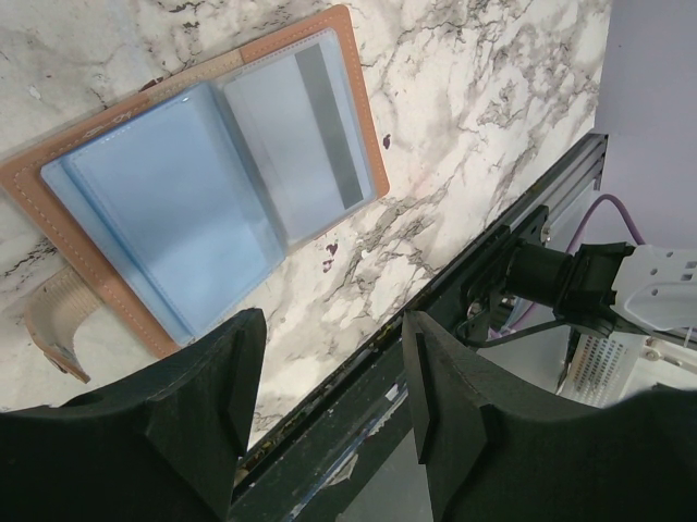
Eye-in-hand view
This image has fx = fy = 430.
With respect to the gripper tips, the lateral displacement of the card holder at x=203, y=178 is 5.6 cm left.
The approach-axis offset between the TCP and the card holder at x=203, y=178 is 6.1 cm.
